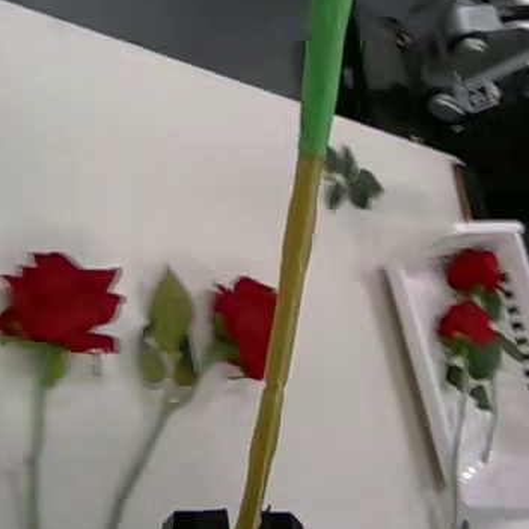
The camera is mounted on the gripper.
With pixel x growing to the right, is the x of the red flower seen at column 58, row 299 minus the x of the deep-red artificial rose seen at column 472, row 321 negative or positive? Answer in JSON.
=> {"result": "negative"}
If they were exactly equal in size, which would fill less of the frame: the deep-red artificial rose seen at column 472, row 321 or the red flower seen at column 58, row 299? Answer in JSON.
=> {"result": "the deep-red artificial rose"}
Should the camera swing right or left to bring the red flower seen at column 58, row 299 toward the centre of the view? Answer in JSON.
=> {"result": "left"}
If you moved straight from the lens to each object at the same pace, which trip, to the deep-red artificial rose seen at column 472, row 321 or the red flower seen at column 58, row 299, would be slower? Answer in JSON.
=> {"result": "the deep-red artificial rose"}
